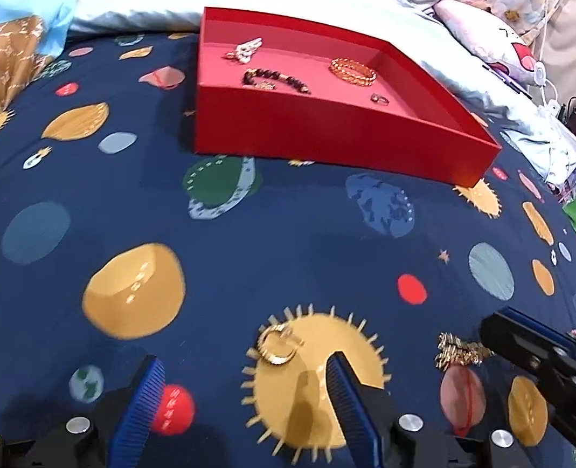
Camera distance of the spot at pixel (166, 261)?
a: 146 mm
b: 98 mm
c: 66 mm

a: 146 mm

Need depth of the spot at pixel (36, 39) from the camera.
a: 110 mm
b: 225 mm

b: 225 mm

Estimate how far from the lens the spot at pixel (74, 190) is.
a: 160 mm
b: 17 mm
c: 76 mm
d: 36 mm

a: 160 mm

